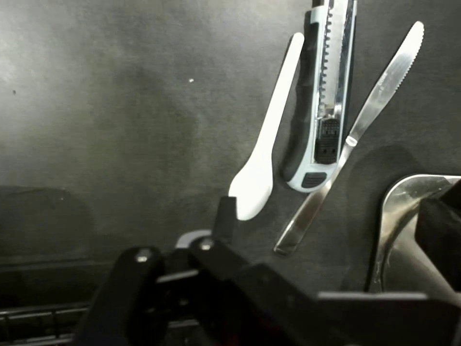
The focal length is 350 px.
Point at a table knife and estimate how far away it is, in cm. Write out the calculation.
Pixel: (389, 81)
Edges: (280, 254), (423, 27)
Size in pixels = sqrt((423 - 280)**2 + (254 - 27)**2) = 268 px
Physical size ~ 21.8 cm
Depth = focal length * physical size / size in pixels = 350 * 21.8 / 268 = 28.5 cm
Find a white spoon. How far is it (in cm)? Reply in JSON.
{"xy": [252, 182], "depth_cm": 28.0}
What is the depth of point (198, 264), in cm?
10.6
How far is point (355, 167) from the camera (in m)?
0.30
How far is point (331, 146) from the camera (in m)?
0.26
